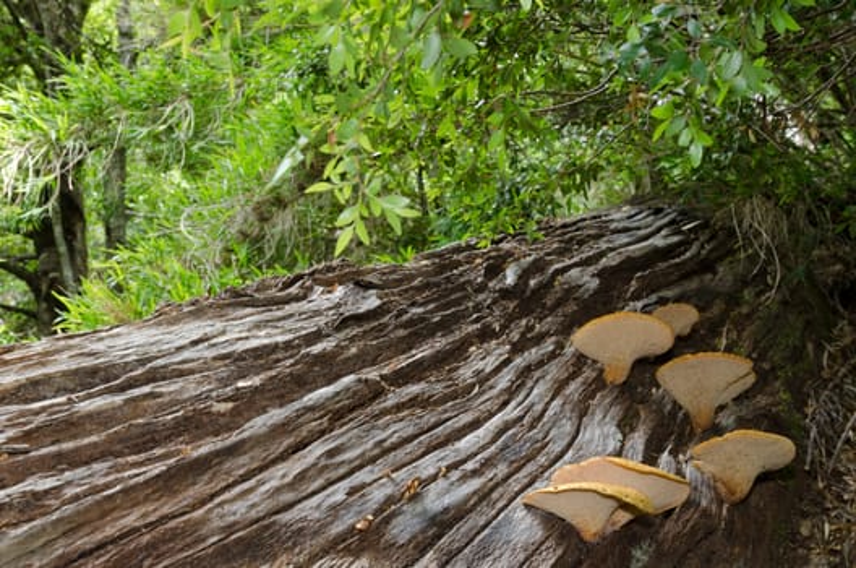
For this image, determine the depth of the tan mushroom cap at pixel (x=629, y=477). I need it in millimeters.

810 millimeters.

What's the as-the-crow-flies distance from the point at (x=385, y=406) to the tan mushroom cap at pixel (x=629, y=477)? I need it in millimeters.

253 millimeters.

i need the depth for the point at (x=80, y=466)
I need it in millimeters.

755 millimeters.

Compute the norm of the vector from the point at (x=479, y=409) to the point at (x=190, y=398). I need it in millimeters.

300 millimeters.

What is the distance between the camera and the point at (x=385, y=406)? I need it in millimeters.

918 millimeters.

